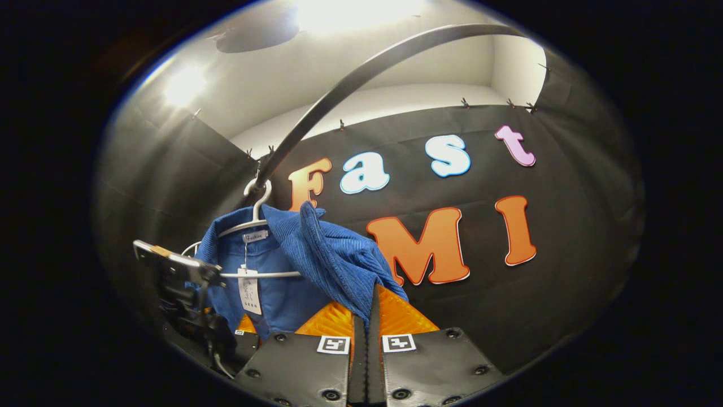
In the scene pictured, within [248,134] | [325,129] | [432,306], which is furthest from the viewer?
[248,134]

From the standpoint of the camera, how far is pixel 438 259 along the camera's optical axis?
60.4cm

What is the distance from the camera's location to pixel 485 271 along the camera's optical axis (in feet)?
1.718

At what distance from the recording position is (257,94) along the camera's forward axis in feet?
4.516

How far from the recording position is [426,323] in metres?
0.079

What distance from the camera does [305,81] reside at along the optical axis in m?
1.367

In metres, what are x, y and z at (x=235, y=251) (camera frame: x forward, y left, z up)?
(0.263, 0.230, -0.089)

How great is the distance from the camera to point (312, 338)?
0.065 meters

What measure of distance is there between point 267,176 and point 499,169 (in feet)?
2.712

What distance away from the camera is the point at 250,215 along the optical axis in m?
0.283

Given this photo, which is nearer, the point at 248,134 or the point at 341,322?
the point at 341,322

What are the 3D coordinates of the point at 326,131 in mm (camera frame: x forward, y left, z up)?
(1148, 256, 599)

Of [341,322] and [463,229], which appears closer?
[341,322]

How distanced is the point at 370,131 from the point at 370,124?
7.0 cm

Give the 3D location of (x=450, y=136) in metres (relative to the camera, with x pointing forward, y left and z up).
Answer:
(0.737, -0.415, 0.384)

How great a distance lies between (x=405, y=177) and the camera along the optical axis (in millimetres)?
751

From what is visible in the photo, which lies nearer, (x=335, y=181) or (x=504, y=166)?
(x=504, y=166)

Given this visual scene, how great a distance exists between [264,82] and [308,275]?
6.995 feet

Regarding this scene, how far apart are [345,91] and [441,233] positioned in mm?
632

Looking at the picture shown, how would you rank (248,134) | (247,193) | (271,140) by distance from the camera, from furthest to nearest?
(248,134)
(271,140)
(247,193)

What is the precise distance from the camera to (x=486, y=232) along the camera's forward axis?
22.37 inches

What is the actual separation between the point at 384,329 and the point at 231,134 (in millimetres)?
3025

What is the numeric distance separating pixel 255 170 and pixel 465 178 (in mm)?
1274
